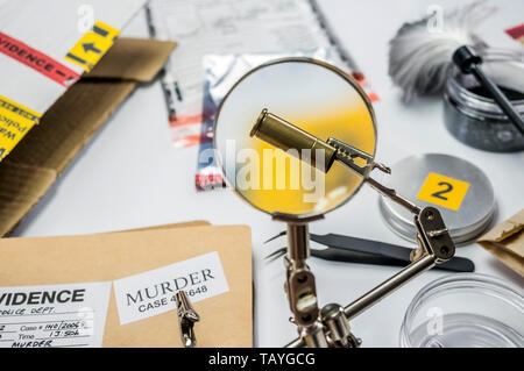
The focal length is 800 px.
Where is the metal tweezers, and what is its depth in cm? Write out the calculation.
Pixel: (366, 251)
Edge pixels: (266, 242), (473, 265)
Size in pixels = √((473 - 266)² + (265 - 242)²) = 208 px
Real size ≈ 10.9 cm
Distance from the camera = focal length × real size / size in pixels = 800 × 10.9 / 208 = 41.9 cm
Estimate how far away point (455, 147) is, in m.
0.485
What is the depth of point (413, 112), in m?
0.509
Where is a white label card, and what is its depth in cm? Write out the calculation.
Pixel: (167, 285)
Edge pixels: (117, 304), (222, 270)
Size in pixels = √((222 - 117)² + (304 - 270)²) = 110 px
Real size ≈ 5.7 cm
Distance from the camera = focal length × real size / size in pixels = 800 × 5.7 / 110 = 41.5 cm
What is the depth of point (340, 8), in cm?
60.5
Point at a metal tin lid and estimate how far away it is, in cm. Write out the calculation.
Pixel: (441, 194)
Edge pixels: (383, 183), (495, 204)
Size in pixels = √((495 - 383)² + (204 - 183)²) = 114 px
Real size ≈ 6.3 cm
Distance from the camera = focal length × real size / size in pixels = 800 × 6.3 / 114 = 44.2 cm
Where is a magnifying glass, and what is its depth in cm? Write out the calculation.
Pixel: (306, 112)
Edge pixels: (262, 211), (323, 63)
Size in pixels = √((323 - 262)² + (211 - 63)²) = 160 px
Real size ≈ 6.4 cm
Distance from the camera = focal length × real size / size in pixels = 800 × 6.4 / 160 = 32.0 cm
